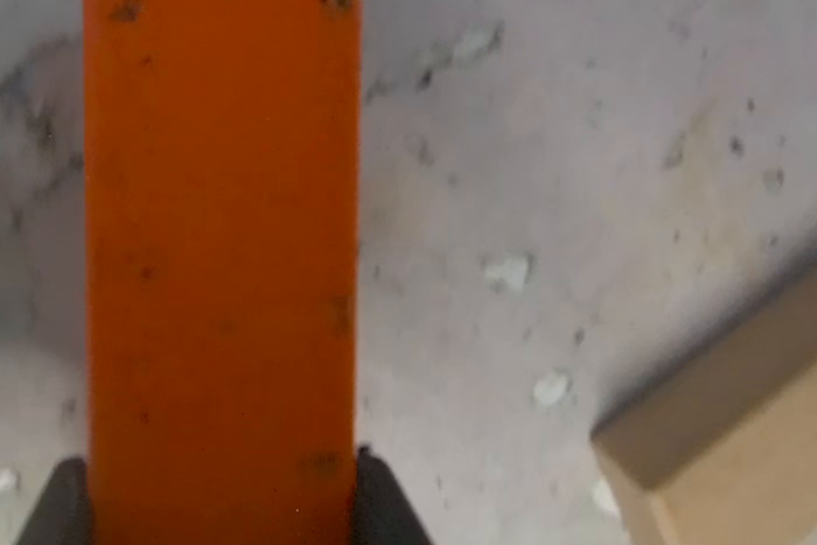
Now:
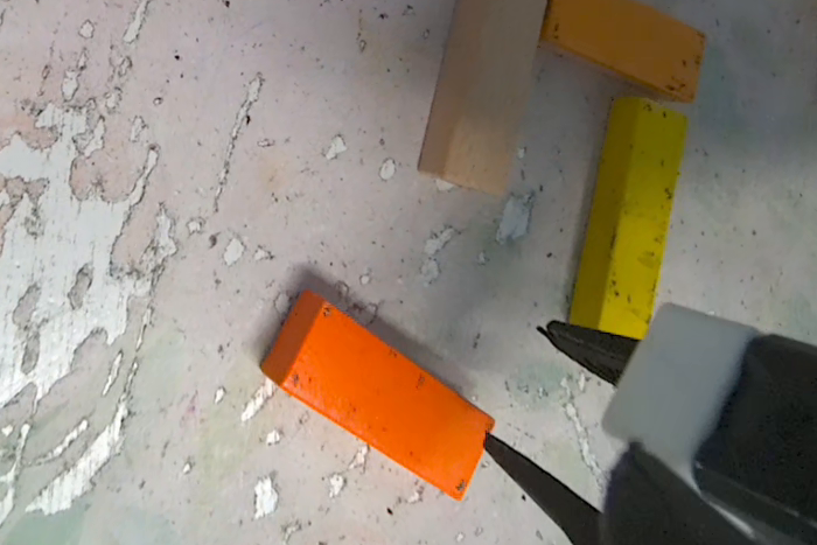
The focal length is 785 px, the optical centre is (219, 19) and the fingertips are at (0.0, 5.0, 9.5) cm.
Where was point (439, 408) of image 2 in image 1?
out of view
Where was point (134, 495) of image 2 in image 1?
out of view
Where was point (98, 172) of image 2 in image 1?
out of view
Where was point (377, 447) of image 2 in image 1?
out of view
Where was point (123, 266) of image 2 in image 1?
[31, 99]
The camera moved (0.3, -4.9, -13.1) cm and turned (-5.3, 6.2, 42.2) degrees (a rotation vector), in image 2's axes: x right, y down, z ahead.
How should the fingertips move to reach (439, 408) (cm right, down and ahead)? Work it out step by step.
Match in image 1: out of view, so can't triangulate
Estimated depth: about 26.7 cm
Right of the camera: about 7.5 cm
Down from the camera: about 12.3 cm
From the fingertips = (right, down, depth) - fingertips = (7.5, 12.3, 26.7) - (0.0, 5.0, 9.5) = (7.5, 7.3, 17.2) cm
Between the fingers? no
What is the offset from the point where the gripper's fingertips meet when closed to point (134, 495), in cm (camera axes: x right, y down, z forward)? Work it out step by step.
Match in image 1: out of view, so can't triangulate
Estimated depth: about 23.5 cm
Right of the camera: about -2.5 cm
Down from the camera: about 13.2 cm
From the fingertips = (right, down, depth) - fingertips = (-2.5, 13.2, 23.5) - (0.0, 5.0, 9.5) = (-2.5, 8.2, 14.0) cm
Between the fingers? no
